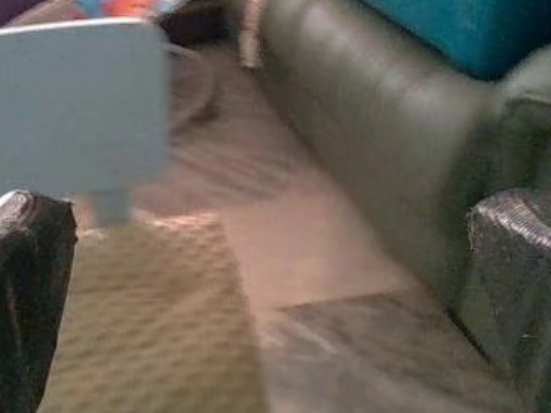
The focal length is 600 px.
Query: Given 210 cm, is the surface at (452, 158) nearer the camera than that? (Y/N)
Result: Y.
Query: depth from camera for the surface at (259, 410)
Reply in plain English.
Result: The distance from the camera to the surface at (259, 410) is 55 cm.
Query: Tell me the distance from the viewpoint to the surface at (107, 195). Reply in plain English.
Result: The estimated depth of the surface at (107, 195) from the camera is 68 cm.
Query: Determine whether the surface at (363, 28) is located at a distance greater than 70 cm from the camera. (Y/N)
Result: Y.
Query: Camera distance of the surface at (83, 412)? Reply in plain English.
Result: The surface at (83, 412) appears at a camera distance of 53 cm.
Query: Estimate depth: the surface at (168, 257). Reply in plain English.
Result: The surface at (168, 257) lies at roughly 65 cm from the camera.
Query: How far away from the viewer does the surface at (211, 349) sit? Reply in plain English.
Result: The distance from the camera to the surface at (211, 349) is 57 cm.
